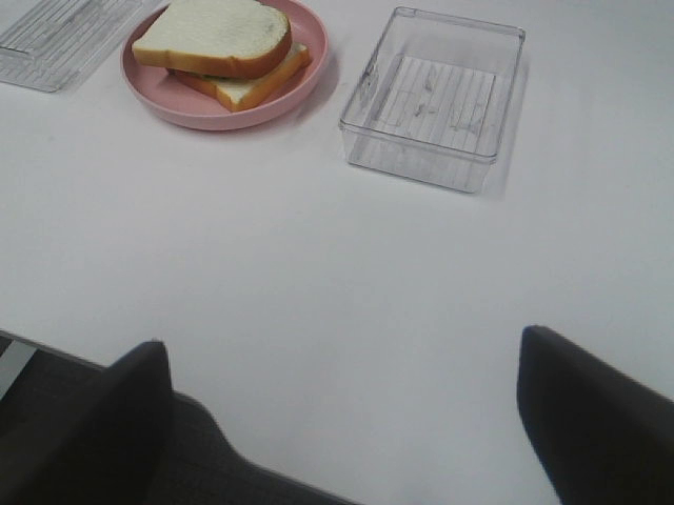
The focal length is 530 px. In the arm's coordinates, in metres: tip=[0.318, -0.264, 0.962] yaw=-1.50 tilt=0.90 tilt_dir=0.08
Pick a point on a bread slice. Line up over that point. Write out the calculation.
Bread slice: pixel (239, 39)
Spot straight below the gripper: (332, 479)
Offset right in the picture: about -0.086 m
Offset up in the picture: about 0.372 m
Picture right, in the arm's axes = (cos(yaw), sin(yaw)) = (cos(-1.50), sin(-1.50)) = (0.071, -0.997)
Picture up, in the arm's axes = (-sin(yaw), cos(yaw)) = (0.997, 0.071)
Move = offset right * picture right + offset up * picture up = -0.086 * (0.071, -0.997) + 0.372 * (0.997, 0.071) = (0.365, 0.112) m
Target = tip + move = (0.318, -0.264) + (0.365, 0.112) = (0.683, -0.152) m
Length of the move = sqrt(0.365^2 + 0.112^2) = 0.382 m
Lined up before moving (within 0.02 m)? 0.382 >= 0.02, so no
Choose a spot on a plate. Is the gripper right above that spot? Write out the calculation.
Plate: pixel (181, 105)
Spot straight below the gripper: (332, 479)
Offset right in the picture: about -0.146 m
Offset up in the picture: about 0.335 m
Picture right, in the arm's axes = (cos(yaw), sin(yaw)) = (cos(-1.50), sin(-1.50)) = (0.071, -0.997)
Picture up, in the arm's axes = (-sin(yaw), cos(yaw)) = (0.997, 0.071)
Move = offset right * picture right + offset up * picture up = -0.146 * (0.071, -0.997) + 0.335 * (0.997, 0.071) = (0.324, 0.169) m
Target = tip + move = (0.318, -0.264) + (0.324, 0.169) = (0.642, -0.095) m
Length of the move = sqrt(0.324^2 + 0.169^2) = 0.365 m
Lined up (within 0.02 m)? 0.365 >= 0.02, so no
